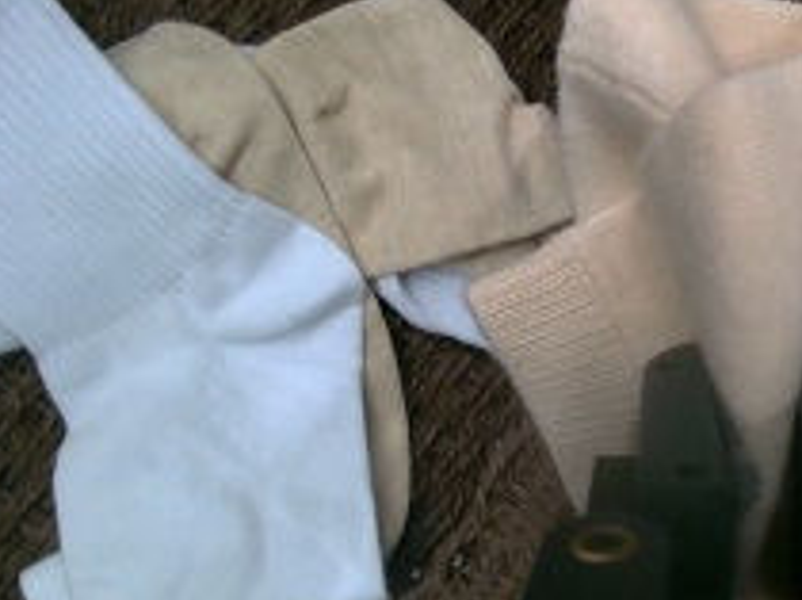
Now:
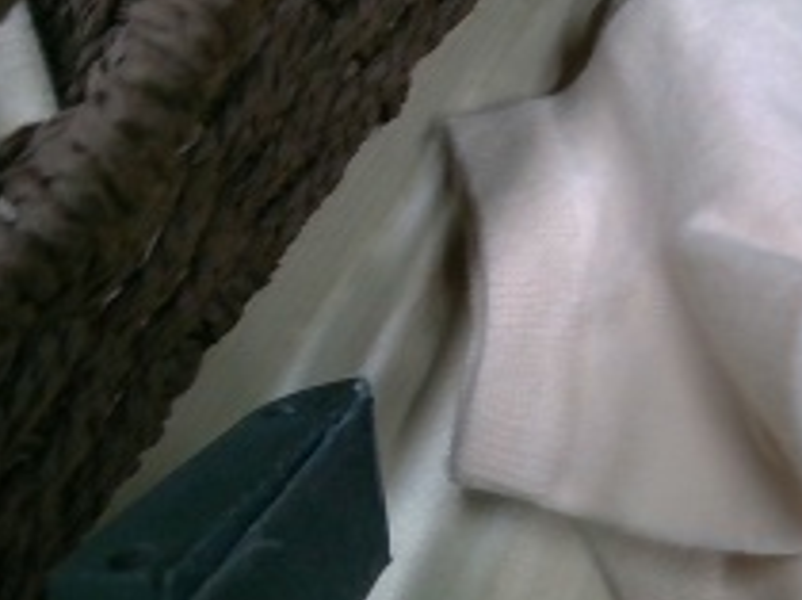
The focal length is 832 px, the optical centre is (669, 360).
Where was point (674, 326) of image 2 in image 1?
hidden
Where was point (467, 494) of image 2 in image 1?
out of view
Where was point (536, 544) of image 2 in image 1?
out of view
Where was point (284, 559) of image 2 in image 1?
on the gripper
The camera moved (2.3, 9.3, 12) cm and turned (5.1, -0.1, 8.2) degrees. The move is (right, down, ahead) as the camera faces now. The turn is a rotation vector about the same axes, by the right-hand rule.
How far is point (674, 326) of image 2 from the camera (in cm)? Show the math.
Same point in image 1: hidden, so can't triangulate
Depth by eye ≈ 14.1 cm
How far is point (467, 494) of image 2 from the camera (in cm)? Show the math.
Same point in image 1: out of view, so can't triangulate
Depth by eye ≈ 13.8 cm
